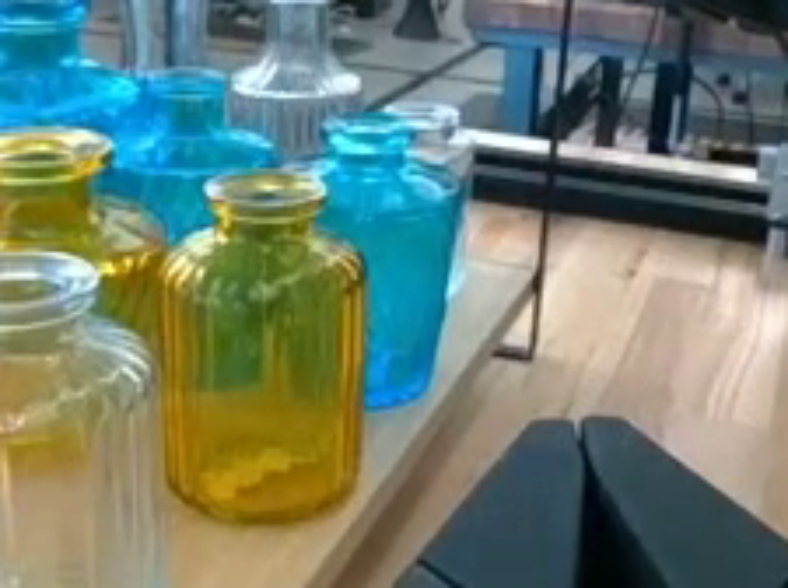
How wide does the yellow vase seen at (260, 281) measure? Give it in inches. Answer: 2.2 inches
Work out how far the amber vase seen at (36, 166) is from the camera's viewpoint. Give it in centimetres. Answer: 32.5 centimetres
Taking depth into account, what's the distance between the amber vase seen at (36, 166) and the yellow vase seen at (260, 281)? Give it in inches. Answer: 2.9 inches
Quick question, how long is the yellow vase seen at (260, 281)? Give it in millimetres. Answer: 102 millimetres
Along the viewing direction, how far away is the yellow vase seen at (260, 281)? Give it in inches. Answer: 12.5 inches
